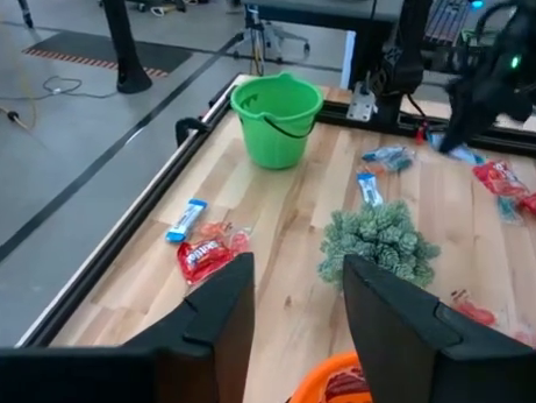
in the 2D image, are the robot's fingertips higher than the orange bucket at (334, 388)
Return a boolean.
True
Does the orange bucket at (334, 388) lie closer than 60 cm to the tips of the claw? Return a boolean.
True
